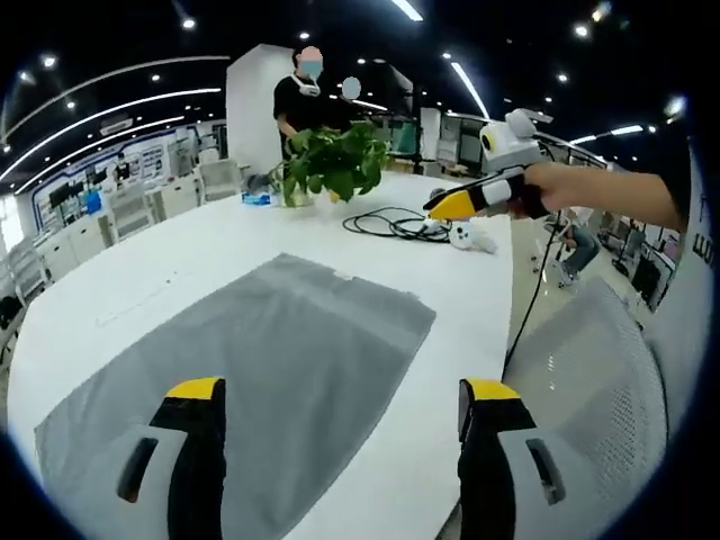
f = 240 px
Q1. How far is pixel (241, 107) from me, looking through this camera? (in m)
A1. Its depth is about 2.686 m.

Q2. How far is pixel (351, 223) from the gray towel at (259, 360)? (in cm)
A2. Looks like 49.6 cm.

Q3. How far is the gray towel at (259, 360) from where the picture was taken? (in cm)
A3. The gray towel at (259, 360) sits about 26.5 cm away.

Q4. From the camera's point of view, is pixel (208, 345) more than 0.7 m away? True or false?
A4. False.

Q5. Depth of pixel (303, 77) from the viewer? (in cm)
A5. Close to 121.0 cm.

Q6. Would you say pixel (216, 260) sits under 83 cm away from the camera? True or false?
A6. True.

